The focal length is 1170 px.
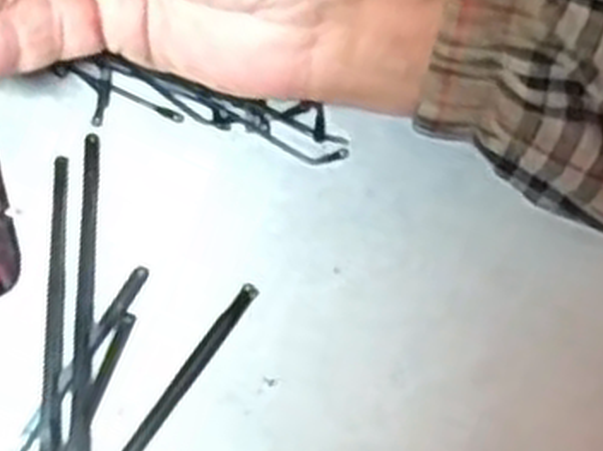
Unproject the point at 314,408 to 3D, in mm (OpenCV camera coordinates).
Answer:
(3, 48, 304)

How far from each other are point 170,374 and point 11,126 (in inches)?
3.56

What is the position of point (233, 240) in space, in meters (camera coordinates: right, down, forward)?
(-0.019, 0.004, 0.325)

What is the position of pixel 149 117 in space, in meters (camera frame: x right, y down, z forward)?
(-0.044, -0.031, 0.342)

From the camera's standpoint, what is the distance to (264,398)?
0.306 meters

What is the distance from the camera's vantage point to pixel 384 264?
0.321 meters

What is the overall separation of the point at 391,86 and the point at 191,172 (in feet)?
0.235

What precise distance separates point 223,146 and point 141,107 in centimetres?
2.8

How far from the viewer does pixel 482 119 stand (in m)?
0.292

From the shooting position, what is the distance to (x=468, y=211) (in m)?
0.324

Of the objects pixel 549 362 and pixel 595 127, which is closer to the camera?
pixel 595 127

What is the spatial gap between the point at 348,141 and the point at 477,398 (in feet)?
0.273

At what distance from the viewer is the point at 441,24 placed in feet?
0.898

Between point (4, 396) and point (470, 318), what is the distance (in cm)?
12.6

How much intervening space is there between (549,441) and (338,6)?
0.123 m

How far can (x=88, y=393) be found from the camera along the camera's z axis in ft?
1.000

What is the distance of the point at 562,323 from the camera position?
0.312 m

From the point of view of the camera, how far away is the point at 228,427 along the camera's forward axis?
0.993 feet

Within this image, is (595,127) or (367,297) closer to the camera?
(595,127)

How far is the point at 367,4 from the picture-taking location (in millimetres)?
272
